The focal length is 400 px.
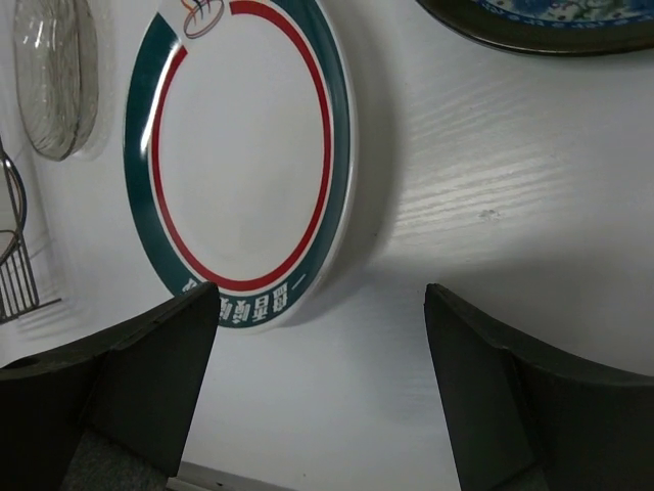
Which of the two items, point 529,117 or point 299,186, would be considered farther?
point 299,186

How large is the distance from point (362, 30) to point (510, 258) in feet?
0.336

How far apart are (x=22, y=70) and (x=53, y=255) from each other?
0.572 ft

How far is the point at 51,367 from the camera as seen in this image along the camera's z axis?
7.1 cm

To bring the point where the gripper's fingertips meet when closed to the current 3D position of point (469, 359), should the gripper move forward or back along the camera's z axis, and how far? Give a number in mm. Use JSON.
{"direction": "back", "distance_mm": 49}

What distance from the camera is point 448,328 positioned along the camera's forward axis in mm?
120

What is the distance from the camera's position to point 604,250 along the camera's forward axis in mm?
115

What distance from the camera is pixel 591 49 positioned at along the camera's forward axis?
99 mm

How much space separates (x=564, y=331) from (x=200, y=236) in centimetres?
18.6

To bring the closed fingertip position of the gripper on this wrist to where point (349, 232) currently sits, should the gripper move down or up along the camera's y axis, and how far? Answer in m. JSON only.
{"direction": "up", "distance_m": 0.023}

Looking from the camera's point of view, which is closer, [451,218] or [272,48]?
[451,218]

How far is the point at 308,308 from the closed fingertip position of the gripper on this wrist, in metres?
0.044

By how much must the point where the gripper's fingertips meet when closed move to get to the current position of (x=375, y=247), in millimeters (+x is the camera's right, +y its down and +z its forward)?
(22, -17, 14)

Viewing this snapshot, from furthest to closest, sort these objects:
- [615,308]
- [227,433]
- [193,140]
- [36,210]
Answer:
[36,210] > [227,433] > [193,140] > [615,308]

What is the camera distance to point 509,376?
7.8cm

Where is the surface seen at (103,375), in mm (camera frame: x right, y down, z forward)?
(-45, 26, 77)

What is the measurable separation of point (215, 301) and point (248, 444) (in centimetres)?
13.1

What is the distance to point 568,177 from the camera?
11.8 centimetres

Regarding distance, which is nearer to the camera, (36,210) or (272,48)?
(272,48)

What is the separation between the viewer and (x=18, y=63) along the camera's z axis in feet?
1.150

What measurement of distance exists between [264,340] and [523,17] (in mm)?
179

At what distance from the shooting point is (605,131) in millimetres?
112

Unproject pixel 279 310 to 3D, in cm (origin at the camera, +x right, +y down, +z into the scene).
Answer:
(-2.5, 3.0, 18.0)

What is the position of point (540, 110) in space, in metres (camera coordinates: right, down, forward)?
(0.062, -0.040, 0.121)

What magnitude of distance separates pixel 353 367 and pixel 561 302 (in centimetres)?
9.1

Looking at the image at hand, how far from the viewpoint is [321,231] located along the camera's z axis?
0.166 metres

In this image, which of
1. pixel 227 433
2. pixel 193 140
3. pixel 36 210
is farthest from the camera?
pixel 36 210
